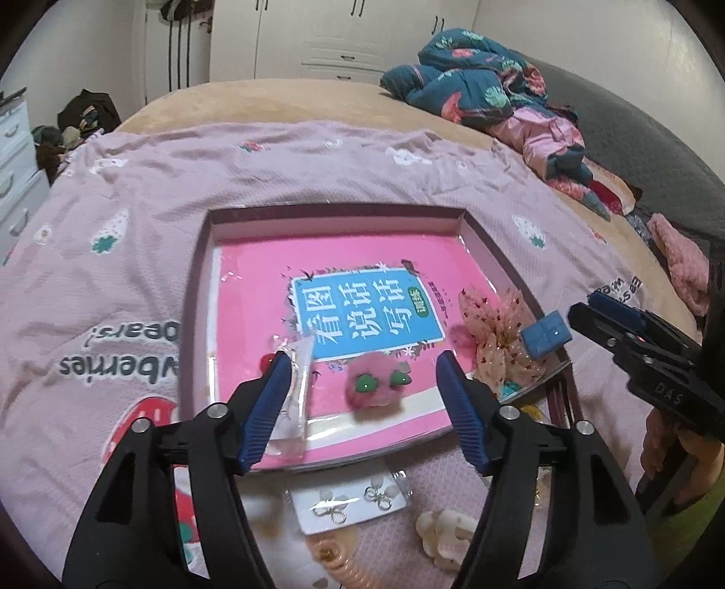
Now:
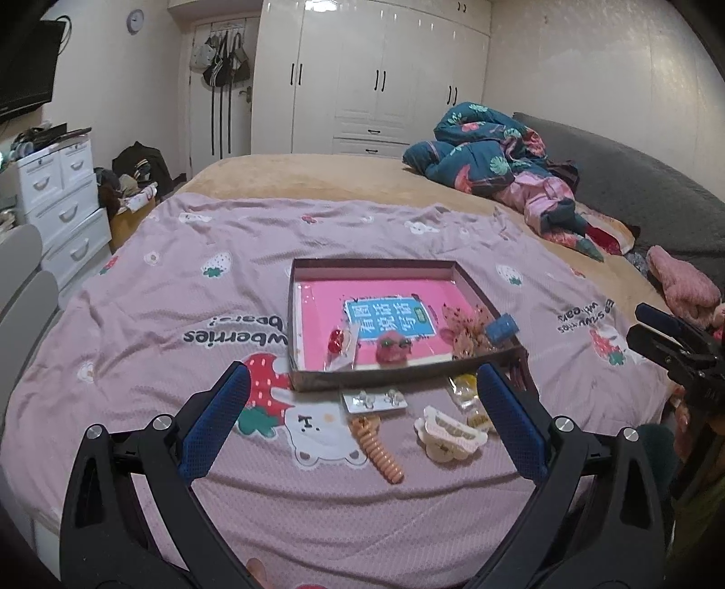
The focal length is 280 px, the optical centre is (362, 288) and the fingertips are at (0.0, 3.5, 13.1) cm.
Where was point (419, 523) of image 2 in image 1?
out of view
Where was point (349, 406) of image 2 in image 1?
[303, 521]
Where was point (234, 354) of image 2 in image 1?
[115, 402]
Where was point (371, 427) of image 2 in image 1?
[346, 555]
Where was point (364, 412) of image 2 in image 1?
[330, 531]
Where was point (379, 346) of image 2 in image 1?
[351, 380]
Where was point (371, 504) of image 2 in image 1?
out of view
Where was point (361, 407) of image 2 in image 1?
[325, 521]
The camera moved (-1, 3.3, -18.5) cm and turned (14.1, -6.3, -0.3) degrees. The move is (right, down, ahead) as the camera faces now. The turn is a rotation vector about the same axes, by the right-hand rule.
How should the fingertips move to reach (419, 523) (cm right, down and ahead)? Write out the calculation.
Same point in image 1: out of view, so can't triangulate
Depth ≈ 17.9 cm
Right of the camera ≈ 5.1 cm
Down from the camera ≈ 20.8 cm
Offset = (right, down, depth) - fingertips = (5.1, 20.8, 17.9) - (0.0, 3.5, 13.1) = (5.1, 17.3, 4.8) cm
Is that point where the fingertips would close? no
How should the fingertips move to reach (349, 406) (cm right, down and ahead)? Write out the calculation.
Same point in image 1: (303, 521)
Lens distortion: too large to triangulate
Depth ≈ 26.8 cm
Right of the camera ≈ -1.3 cm
Down from the camera ≈ 12.0 cm
Offset = (right, down, depth) - fingertips = (-1.3, 12.0, 26.8) - (0.0, 3.5, 13.1) = (-1.3, 8.5, 13.7) cm
Is that point where the fingertips would close? no
